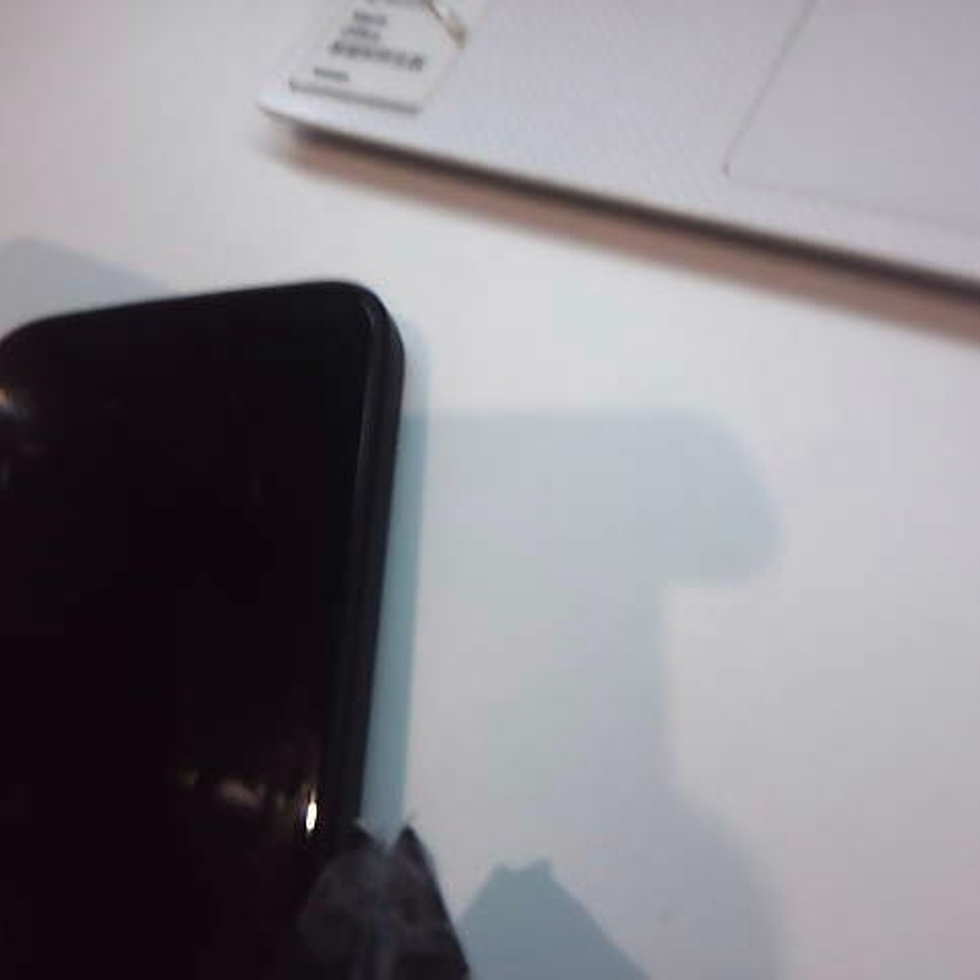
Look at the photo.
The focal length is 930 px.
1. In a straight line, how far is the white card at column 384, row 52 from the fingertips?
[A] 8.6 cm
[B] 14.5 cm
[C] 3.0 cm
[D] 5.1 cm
B
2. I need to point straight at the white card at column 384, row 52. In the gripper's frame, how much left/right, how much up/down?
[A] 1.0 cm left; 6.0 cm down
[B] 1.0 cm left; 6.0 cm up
B
